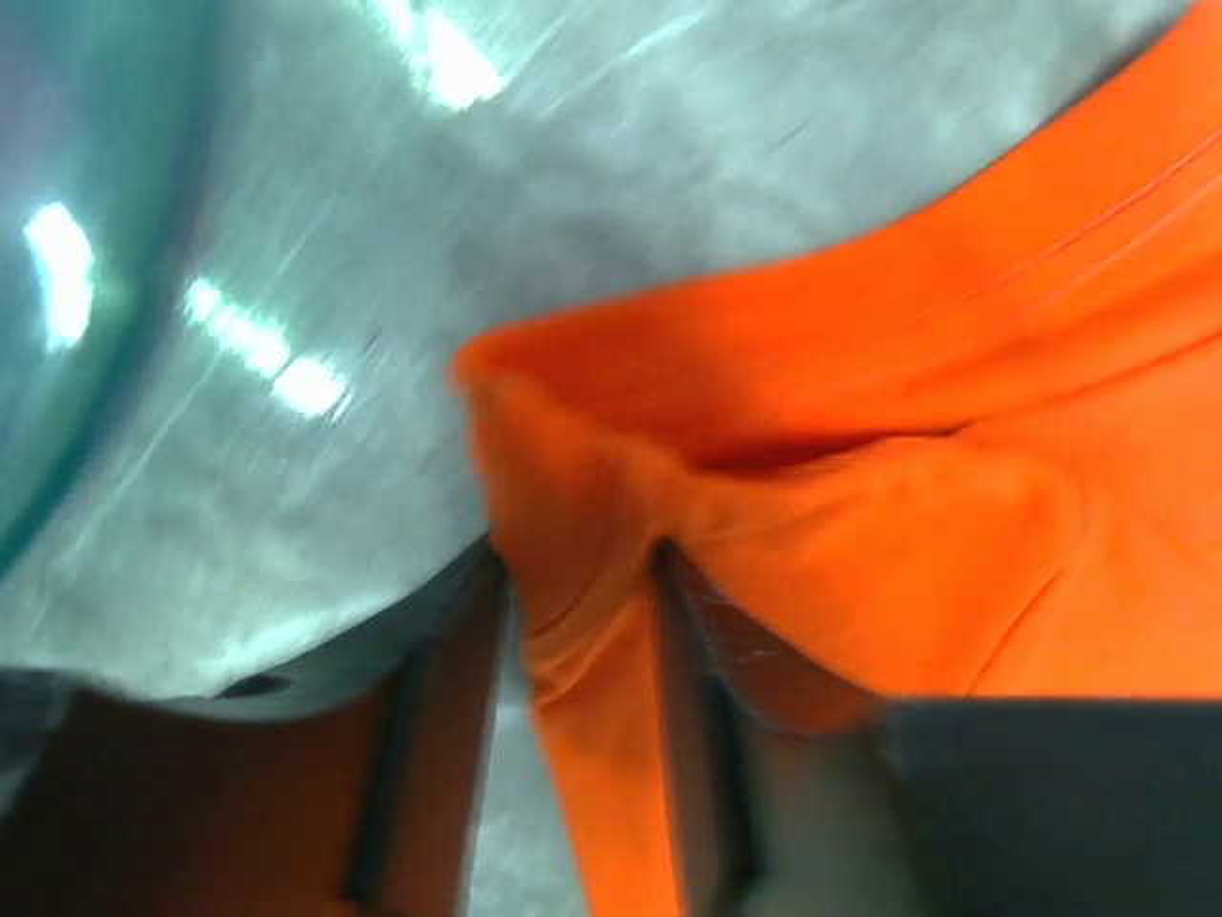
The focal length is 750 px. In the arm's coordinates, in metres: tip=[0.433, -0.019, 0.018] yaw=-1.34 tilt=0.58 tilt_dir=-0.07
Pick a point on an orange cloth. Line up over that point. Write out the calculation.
Orange cloth: at (930, 438)
Spot straight below the gripper: (578, 552)
Gap right in the picture ≈ 0.069 m
Gap up in the picture ≈ 0.023 m
Picture right, in the arm's axes = (cos(yaw), sin(yaw)) = (cos(-1.34), sin(-1.34)) = (0.229, -0.973)
Picture up, in the arm's axes = (-sin(yaw), cos(yaw)) = (0.973, 0.229)
Move = gap right × picture right + gap up × picture up = 0.069 × (0.229, -0.973) + 0.023 × (0.973, 0.229) = (0.038, -0.062) m
New position = tip + move = (0.433, -0.019) + (0.038, -0.062) = (0.471, -0.081) m
Length of the move = √(0.038² + (-0.062)²) = 0.073 m
Lined up already (within 0.02 m)? 0.073 ≥ 0.02, so no
